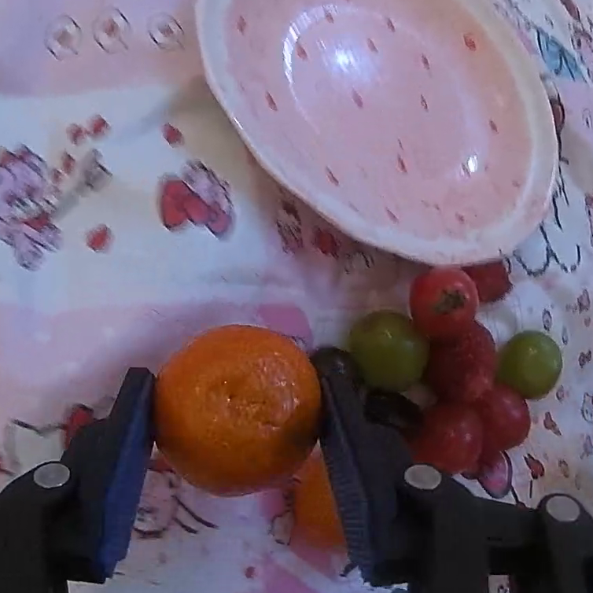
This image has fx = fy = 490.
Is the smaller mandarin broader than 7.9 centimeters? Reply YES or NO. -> NO
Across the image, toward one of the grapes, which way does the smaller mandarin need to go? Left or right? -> right
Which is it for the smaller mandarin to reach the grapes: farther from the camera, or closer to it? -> farther
